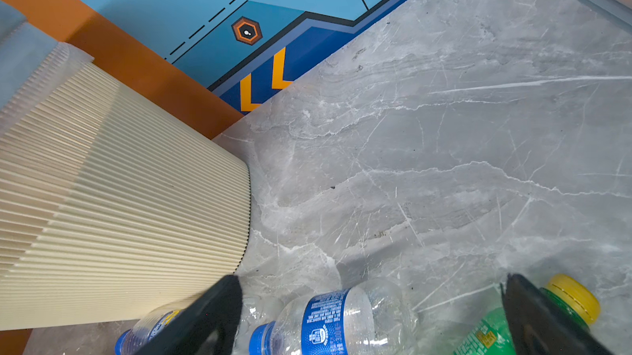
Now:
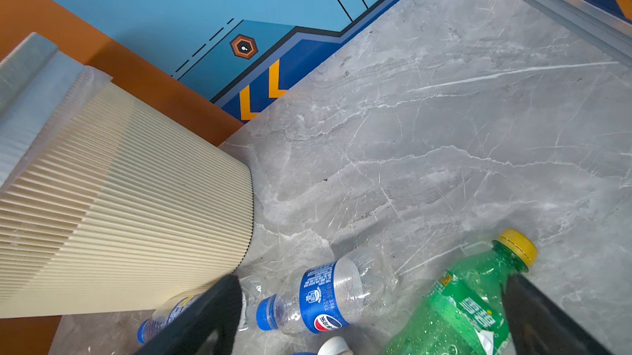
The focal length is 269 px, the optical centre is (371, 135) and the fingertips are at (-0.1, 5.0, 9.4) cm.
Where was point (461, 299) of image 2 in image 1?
out of view
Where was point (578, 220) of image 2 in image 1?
out of view
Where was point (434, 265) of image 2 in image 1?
[462, 305]
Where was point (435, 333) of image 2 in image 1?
out of view
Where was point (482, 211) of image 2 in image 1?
[523, 245]
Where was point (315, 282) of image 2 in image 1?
[321, 319]
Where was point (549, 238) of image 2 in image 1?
[610, 289]
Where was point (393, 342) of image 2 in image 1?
out of view
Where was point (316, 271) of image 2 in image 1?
[322, 303]
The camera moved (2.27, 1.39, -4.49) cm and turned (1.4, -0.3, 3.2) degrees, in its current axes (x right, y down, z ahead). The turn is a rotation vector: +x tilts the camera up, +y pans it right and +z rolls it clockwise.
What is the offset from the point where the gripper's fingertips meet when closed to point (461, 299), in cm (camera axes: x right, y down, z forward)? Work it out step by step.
Same point in image 1: out of view, so can't triangulate
Estimated depth ~ 20.0 cm
Right of the camera ~ 6.7 cm
Down from the camera ~ 11.5 cm
Offset = (right, down, depth) - fingertips = (6.7, 11.5, 20.0) - (-0.1, 5.0, 9.4) = (6.8, 6.5, 10.6) cm
Between the fingers? no
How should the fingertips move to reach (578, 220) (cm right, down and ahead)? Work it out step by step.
Same point in image 1: out of view, so can't triangulate
Estimated depth ~ 22.9 cm
Right of the camera ~ 17.7 cm
Down from the camera ~ 6.8 cm
Offset = (right, down, depth) - fingertips = (17.7, 6.8, 22.9) - (-0.1, 5.0, 9.4) = (17.8, 1.8, 13.5) cm
Between the fingers? no
